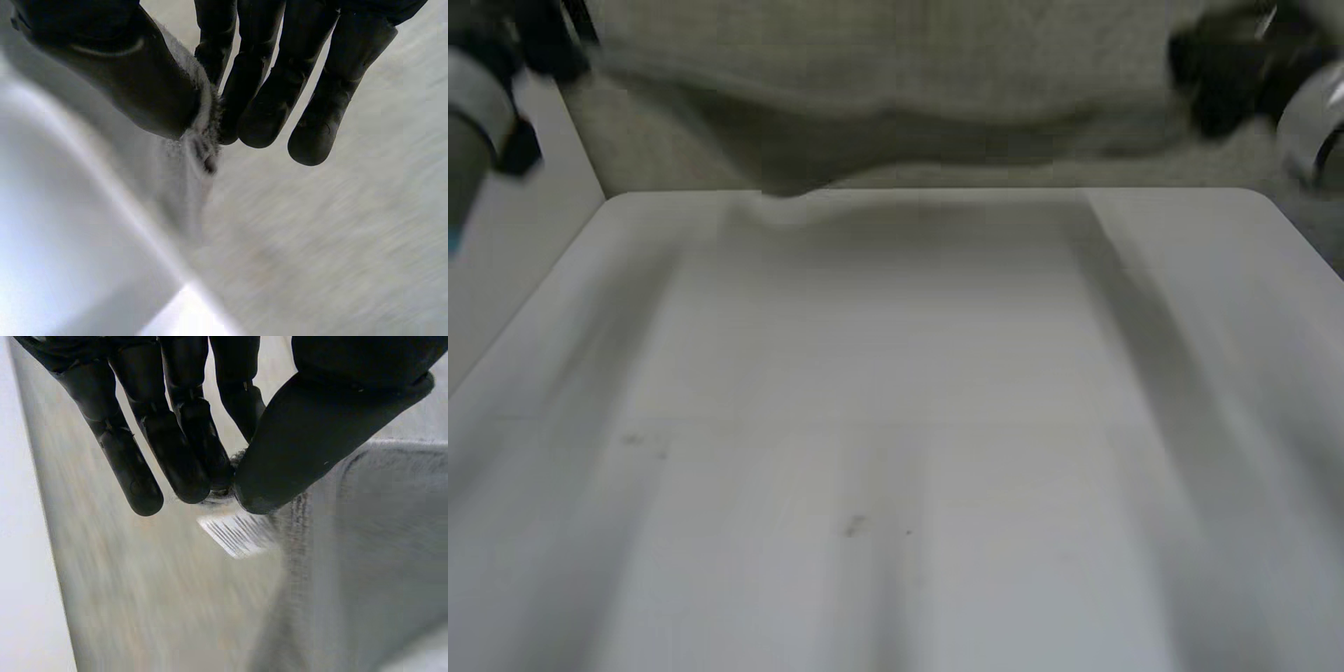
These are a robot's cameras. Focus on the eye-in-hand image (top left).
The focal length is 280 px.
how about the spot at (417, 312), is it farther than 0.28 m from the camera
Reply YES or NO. YES
